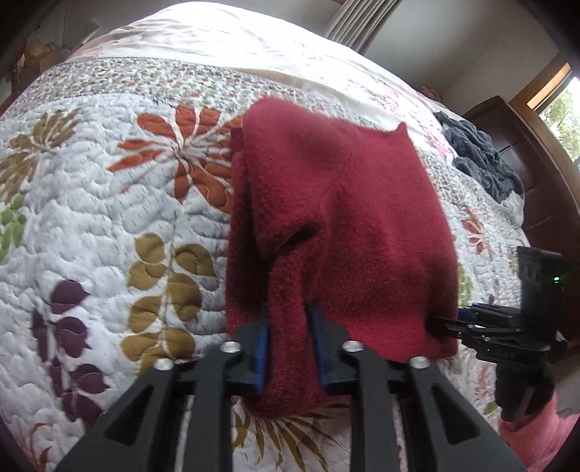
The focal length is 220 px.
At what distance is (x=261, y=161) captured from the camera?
12.2 cm

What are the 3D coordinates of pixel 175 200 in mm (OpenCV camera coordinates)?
(-84, -34, 145)

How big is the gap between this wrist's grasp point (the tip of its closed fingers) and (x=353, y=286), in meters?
0.041

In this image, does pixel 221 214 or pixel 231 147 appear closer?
pixel 221 214

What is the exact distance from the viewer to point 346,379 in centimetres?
6.2

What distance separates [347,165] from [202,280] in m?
0.130

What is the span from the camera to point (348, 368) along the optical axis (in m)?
0.067

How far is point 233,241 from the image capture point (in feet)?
0.407

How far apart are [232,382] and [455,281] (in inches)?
8.48

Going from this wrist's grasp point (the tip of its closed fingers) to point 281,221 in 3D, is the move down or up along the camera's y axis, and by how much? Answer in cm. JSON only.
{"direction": "up", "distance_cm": 4.7}

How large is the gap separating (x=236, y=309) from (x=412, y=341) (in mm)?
143

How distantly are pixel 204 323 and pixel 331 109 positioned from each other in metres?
0.386

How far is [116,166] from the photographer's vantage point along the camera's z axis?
12.8 cm

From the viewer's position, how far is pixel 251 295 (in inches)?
4.78

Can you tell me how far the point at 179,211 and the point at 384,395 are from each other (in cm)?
15.6

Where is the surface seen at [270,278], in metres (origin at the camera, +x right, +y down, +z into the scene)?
(-0.009, 0.015, 0.105)

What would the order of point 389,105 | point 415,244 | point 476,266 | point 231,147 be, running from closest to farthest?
point 415,244 < point 231,147 < point 476,266 < point 389,105

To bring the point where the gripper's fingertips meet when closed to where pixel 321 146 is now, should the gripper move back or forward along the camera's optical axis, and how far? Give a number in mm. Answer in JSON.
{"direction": "forward", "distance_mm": 22}

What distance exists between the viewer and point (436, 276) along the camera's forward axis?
16.4 centimetres

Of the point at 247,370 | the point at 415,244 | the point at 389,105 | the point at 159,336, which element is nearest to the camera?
the point at 247,370

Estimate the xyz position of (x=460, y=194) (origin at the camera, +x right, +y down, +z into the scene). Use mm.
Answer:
(424, -132, 424)

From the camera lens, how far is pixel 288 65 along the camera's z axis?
1.277 ft

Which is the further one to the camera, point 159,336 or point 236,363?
point 159,336

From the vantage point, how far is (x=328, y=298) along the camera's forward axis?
0.416ft

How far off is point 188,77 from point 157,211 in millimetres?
260

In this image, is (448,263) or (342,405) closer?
(342,405)

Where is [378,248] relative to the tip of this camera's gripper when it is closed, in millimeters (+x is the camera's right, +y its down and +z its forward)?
(60, -34, 12)
